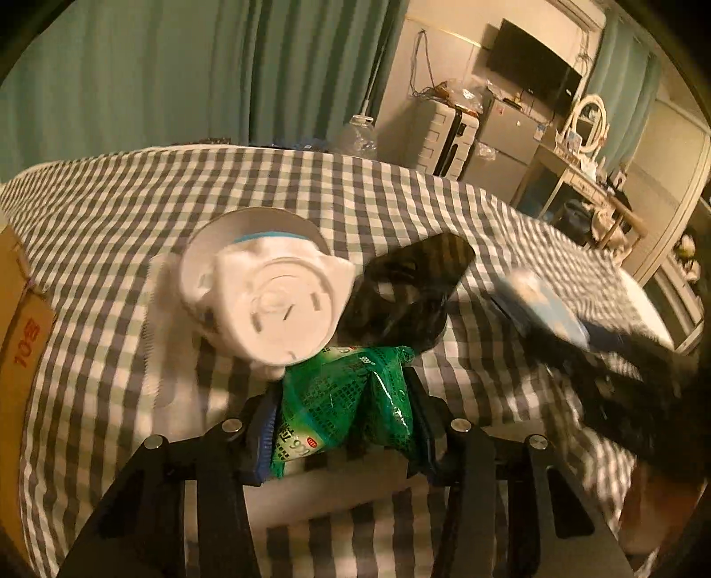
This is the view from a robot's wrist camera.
Tell me if the spot at pixel column 200, row 207 is beyond 0.45 meters from the camera.
A) Yes B) No
Answer:
B)
From this vantage point, how far off is the spot at pixel column 487, row 270?
A) 0.202 meters B) 0.312 meters
Answer:
A)
Say which is nearer to the lens: the spot at pixel column 309, row 405 or the spot at pixel column 443, row 385.
A) the spot at pixel column 443, row 385 B) the spot at pixel column 309, row 405
Answer:
B)
Work out which of the spot at pixel column 271, row 447 and the spot at pixel column 206, row 119 is closer to the camera.
A) the spot at pixel column 206, row 119 B) the spot at pixel column 271, row 447
Answer:
B)
How far are the spot at pixel column 443, row 385 and the spot at pixel column 271, row 447 from each other?
A) 0.093 meters B) 0.194 meters
Answer:
A)
